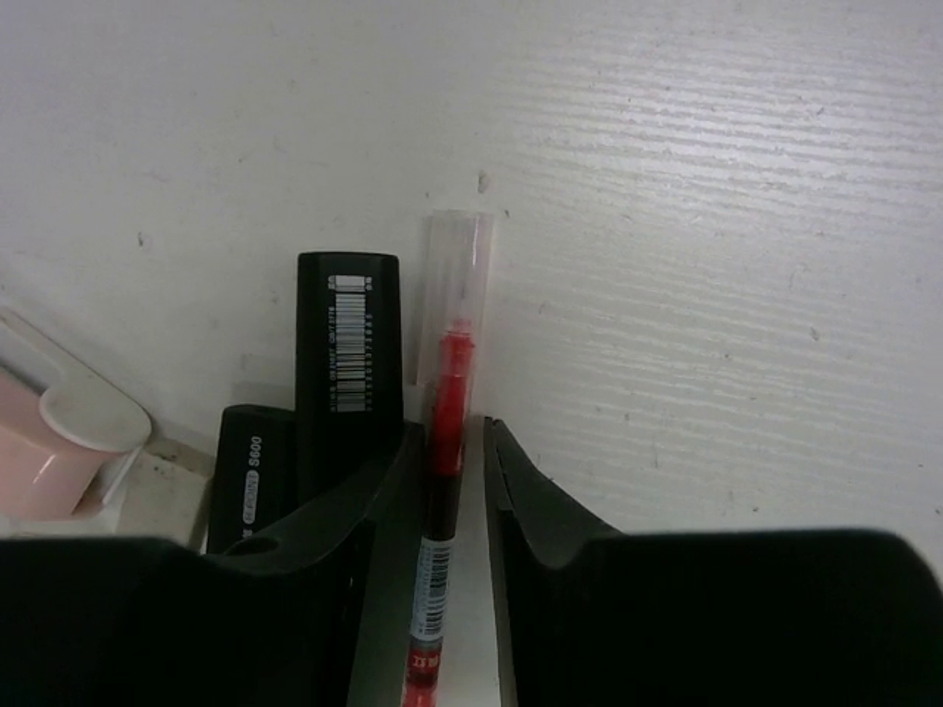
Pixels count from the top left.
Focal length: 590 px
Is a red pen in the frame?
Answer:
Yes
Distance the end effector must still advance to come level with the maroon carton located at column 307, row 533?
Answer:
I'd need a view that shows the maroon carton, and this one doesn't.
